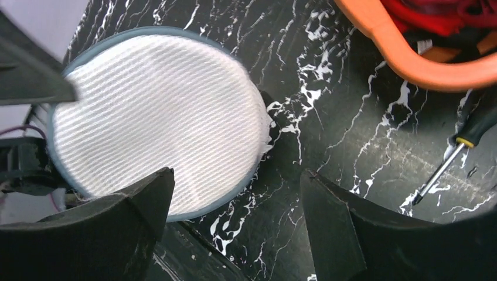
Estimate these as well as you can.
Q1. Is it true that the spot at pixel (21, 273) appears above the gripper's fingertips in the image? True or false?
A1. False

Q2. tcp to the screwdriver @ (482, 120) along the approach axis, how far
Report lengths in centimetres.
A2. Around 7.8 cm

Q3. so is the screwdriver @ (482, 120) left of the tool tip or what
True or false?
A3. False

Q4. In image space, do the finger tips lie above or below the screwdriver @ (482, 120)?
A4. Below

